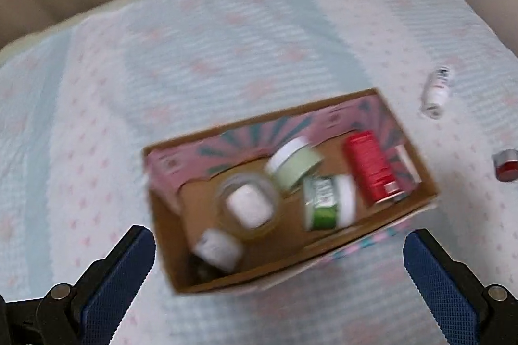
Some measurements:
Looking at this image, is the red carton at <370, 166> placed to the right or the left of the cardboard box at <290, 188>?
right

To get the tape roll over to the red carton at <370, 166>, would it have to go right or left in the image?
right

right or left: where does the green-labelled jar at <329, 203> have to go to get to the tape roll?
left

What 3D move in camera directions (left/right, up/down, forward/back) takes the pale green jar at <295, 162> to the position of the cardboard box at <290, 188>? Answer in cm.
left: 0.6, down: 3.4, forward: 0.0

Is the width of the tape roll over 4 centimetres? (Y/N)
Y

